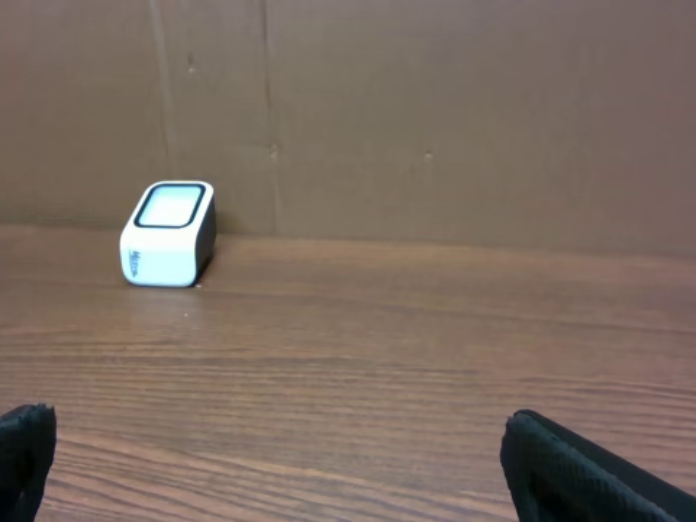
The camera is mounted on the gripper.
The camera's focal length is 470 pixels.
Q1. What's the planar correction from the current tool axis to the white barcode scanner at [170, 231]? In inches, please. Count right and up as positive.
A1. -4.8, -4.5

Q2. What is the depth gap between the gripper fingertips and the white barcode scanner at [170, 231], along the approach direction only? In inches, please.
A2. 16.1

